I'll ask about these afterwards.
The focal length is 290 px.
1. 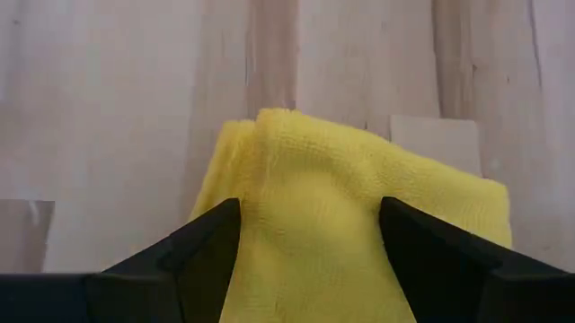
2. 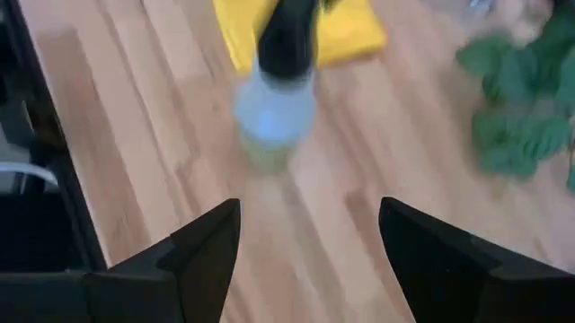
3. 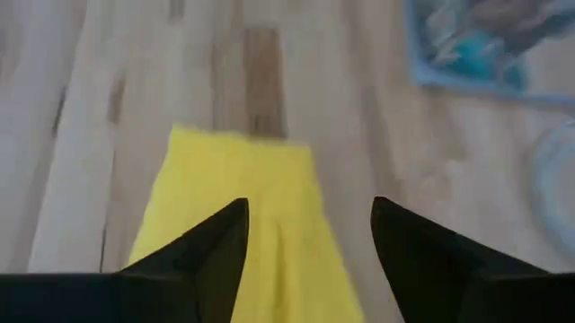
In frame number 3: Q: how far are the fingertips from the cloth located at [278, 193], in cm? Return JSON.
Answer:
{"answer_cm": 11.0}
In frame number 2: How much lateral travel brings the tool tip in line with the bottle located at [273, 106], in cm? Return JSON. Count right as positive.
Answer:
{"right_cm": -2.1}
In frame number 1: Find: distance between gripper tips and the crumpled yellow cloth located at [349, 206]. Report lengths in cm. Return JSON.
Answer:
{"answer_cm": 1.4}
